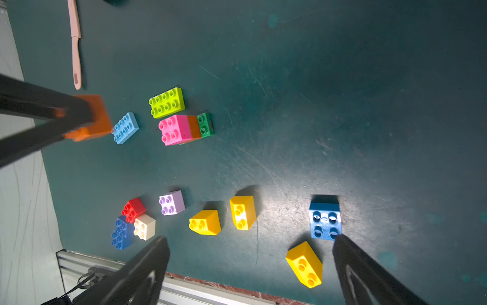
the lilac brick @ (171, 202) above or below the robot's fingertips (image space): Above.
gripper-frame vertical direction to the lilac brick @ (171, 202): Down.
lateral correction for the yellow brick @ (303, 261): Right.
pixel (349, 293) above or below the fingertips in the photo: Below.
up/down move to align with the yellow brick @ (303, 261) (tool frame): 10.1 cm down.
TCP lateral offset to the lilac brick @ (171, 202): 12.6 cm to the left.
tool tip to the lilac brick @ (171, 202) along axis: 15.3 cm.
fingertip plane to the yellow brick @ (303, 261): 5.8 cm.
